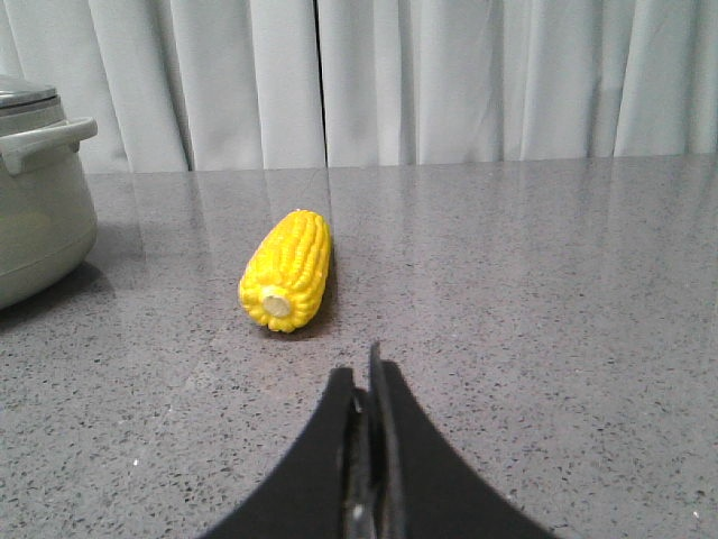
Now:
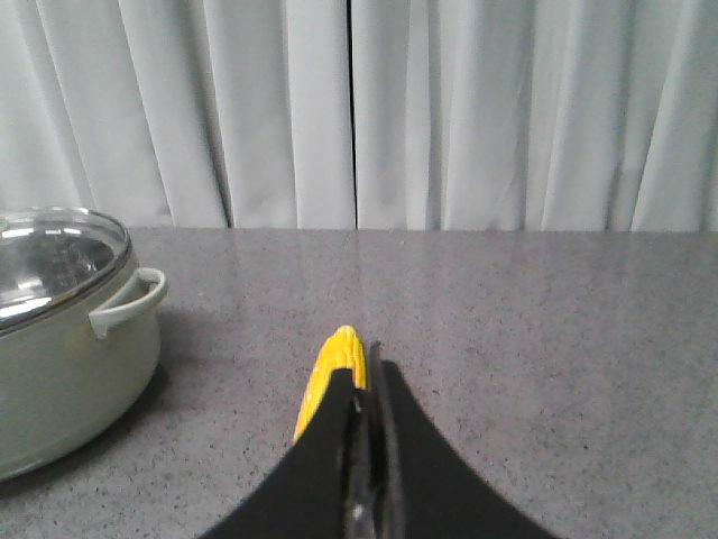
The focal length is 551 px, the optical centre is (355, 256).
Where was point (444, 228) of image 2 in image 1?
[419, 162]
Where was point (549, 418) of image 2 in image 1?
[537, 278]
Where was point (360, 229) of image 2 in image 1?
[331, 167]
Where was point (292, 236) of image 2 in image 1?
[257, 173]
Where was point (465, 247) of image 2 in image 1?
[441, 173]
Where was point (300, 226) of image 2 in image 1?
[266, 166]
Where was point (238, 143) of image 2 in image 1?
[197, 71]
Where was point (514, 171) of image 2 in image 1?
[489, 93]
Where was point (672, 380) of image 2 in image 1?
[672, 246]
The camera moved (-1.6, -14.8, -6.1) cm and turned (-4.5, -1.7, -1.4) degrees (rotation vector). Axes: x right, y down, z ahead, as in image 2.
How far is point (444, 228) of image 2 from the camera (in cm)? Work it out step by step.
Same point in image 1: (419, 162)
Lens distortion: small
Corrected for the turn = (419, 162) rotated by (4.5, 1.7, 1.4) degrees = (440, 118)
Disparity in y = 118 - 228 = -110 px
Pixels from centre = 118 - 256 = -138 px
Depth = (focal length × move down - pixels from centre × move ahead) / disparity = (551 × (-14.8) - (-138) × (-6.1)) / (-110) = (-8154.8 - 841.8) / (-110) = -8996.6 / (-110) = 81.8 cm
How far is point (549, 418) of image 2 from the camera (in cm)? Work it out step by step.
Same point in image 1: (537, 278)
Lens distortion: small
Corrected for the turn = (537, 278) rotated by (4.5, 1.7, 1.4) degrees = (555, 239)
Disparity in y = 239 - 418 = -179 px
Pixels from centre = 239 - 256 = -17 px
Depth = (focal length × move down - pixels from centre × move ahead) / disparity = (551 × (-14.8) - (-17) × (-6.1)) / (-179) = (-8154.8 - 103.7) / (-179) = -8258.5 / (-179) = 46.1 cm
